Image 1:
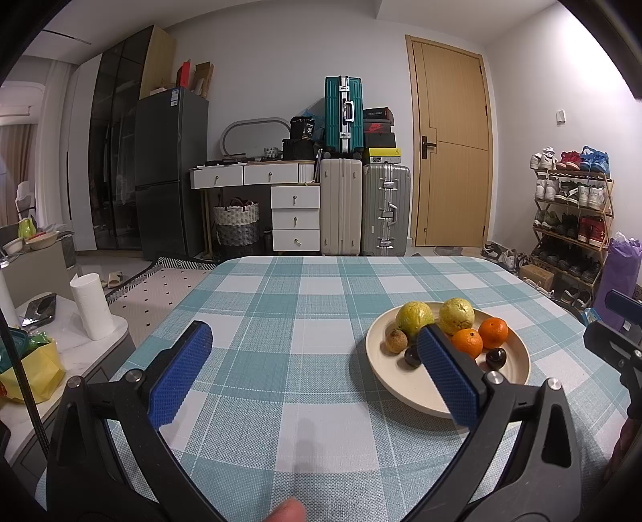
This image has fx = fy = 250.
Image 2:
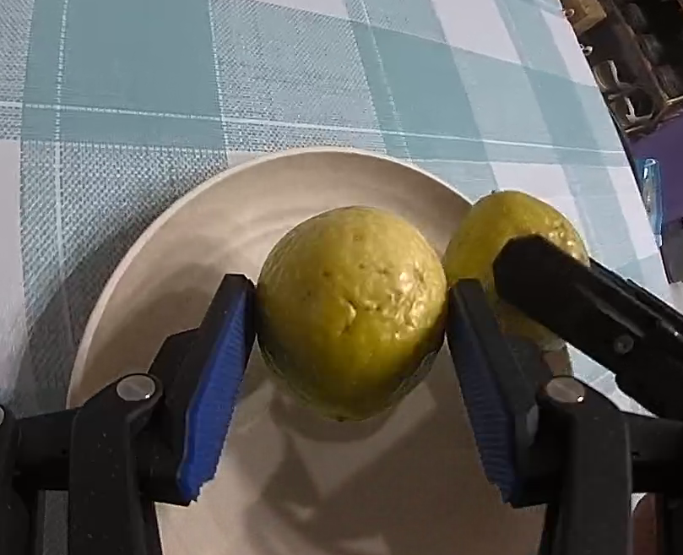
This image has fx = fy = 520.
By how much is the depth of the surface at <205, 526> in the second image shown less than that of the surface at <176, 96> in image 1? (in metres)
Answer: 1.28
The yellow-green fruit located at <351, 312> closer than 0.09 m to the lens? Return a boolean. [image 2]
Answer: false
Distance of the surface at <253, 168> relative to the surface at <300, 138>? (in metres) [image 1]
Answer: 0.39
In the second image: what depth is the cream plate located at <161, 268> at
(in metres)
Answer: 0.14
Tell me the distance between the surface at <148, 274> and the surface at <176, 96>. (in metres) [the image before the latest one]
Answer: 1.39
